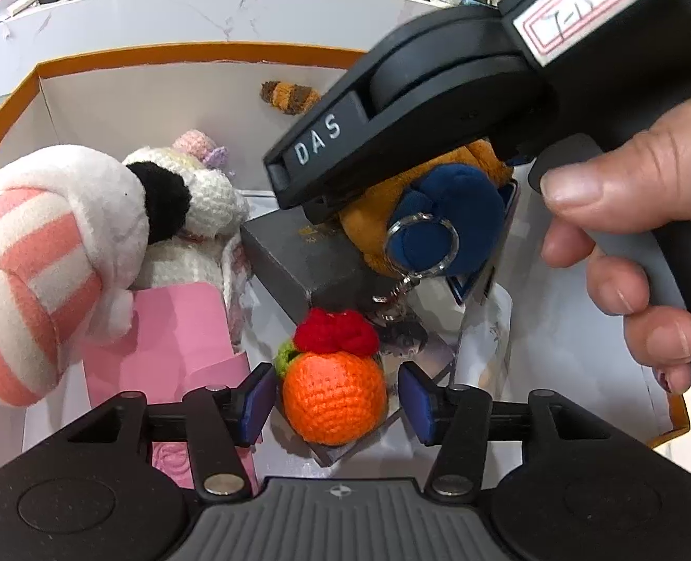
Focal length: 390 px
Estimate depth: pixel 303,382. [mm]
Estimated at 129 mm.
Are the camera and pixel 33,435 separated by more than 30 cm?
no
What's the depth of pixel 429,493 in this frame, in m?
Maybe 0.061 m.
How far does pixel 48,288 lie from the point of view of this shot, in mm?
76 mm from the camera.
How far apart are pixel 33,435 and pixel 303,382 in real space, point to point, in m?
Around 0.143 m.
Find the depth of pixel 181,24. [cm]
87.4 cm, roughly.
